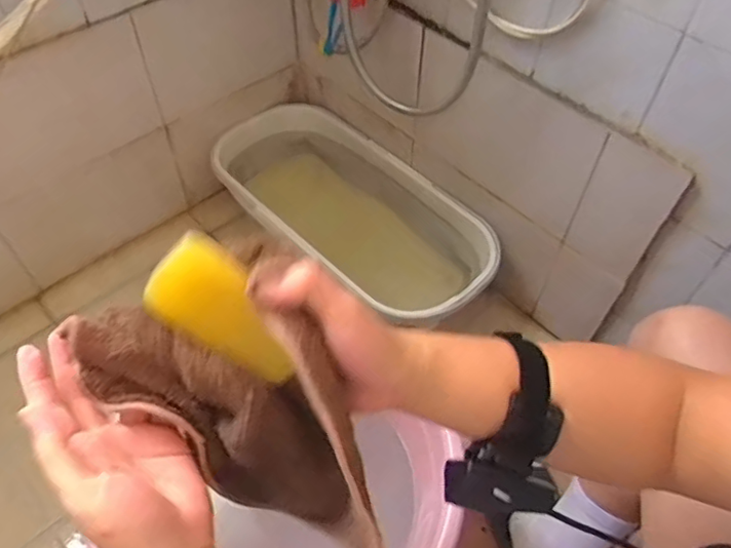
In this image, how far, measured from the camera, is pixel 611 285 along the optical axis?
0.834m

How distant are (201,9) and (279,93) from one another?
211 mm

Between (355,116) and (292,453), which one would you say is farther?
(355,116)

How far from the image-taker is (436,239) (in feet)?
3.344

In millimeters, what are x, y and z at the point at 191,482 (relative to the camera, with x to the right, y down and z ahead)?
(-109, 131, 371)

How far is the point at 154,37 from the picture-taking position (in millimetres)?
888

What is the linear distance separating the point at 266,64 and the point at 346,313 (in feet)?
2.754

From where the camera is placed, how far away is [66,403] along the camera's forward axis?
37.1 cm

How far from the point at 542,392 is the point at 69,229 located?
2.698 ft

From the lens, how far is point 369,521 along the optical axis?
339 millimetres

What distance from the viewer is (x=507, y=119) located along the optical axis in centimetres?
80.4

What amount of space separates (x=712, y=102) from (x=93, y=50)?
30.40 inches

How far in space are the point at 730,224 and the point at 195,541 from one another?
2.065ft

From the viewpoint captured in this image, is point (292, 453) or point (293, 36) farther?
point (293, 36)

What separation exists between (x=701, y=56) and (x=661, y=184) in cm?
16.1

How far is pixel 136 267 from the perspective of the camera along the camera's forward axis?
41.20 inches

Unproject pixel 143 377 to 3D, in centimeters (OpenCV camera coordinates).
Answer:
(-13.9, 6.5, 37.1)

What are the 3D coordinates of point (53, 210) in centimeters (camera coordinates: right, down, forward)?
(-47.9, -9.7, 91.2)

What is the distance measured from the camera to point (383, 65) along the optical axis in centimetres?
86.8

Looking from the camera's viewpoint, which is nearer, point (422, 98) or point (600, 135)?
point (600, 135)

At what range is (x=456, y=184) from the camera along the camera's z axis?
0.947 m

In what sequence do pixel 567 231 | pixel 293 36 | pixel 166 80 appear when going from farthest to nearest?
pixel 293 36 → pixel 166 80 → pixel 567 231

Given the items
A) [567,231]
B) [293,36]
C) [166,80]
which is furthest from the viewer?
[293,36]
